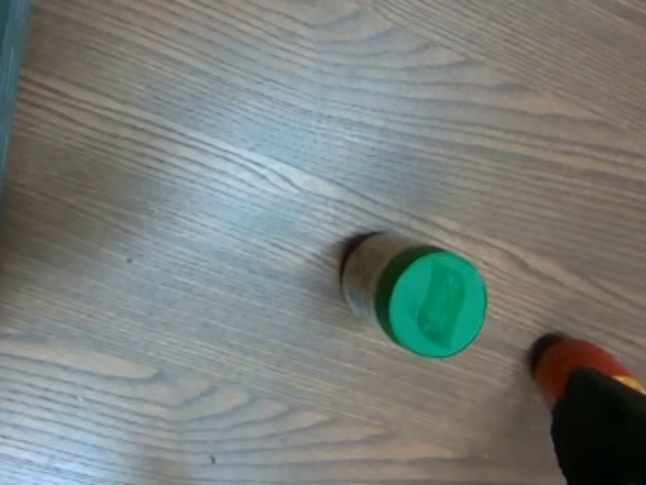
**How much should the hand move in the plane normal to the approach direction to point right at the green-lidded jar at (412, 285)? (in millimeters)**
right 89 millimeters, then down 144 millimeters

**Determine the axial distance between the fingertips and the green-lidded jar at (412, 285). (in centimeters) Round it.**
22 centimeters

